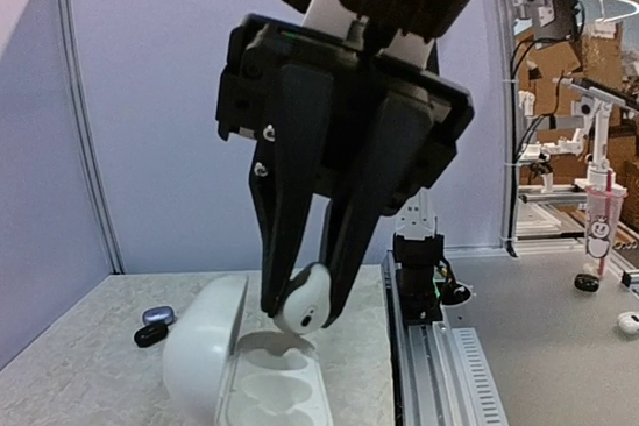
* **the white earbud at (x=304, y=313) len (meters):** 0.021
* **estimated depth of the white charging case at (x=253, y=389) (meters):** 0.084
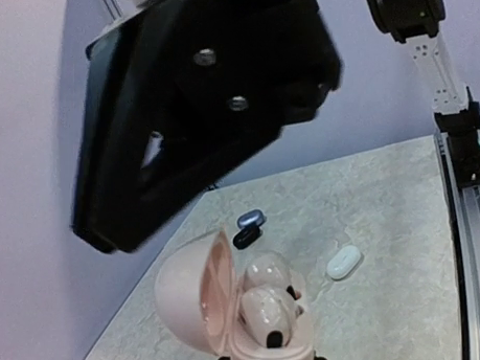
* **estimated depth of the tiny earbud at (x=268, y=310) (meters):** 0.080
